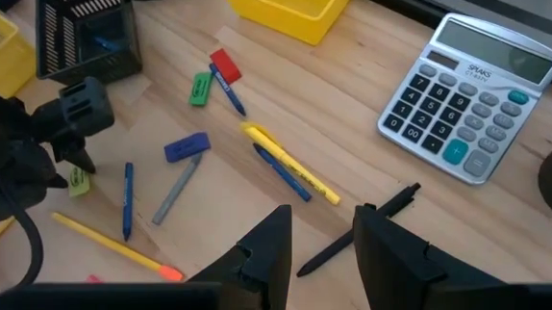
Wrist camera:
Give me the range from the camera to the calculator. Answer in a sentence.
In camera coordinates, the calculator has a depth of 12.3 inches.
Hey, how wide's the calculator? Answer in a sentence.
A gripper closing on the calculator needs an opening of about 4.7 inches.
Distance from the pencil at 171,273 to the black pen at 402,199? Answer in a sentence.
The distance separating the black pen at 402,199 and the pencil at 171,273 is roughly 9.3 inches.
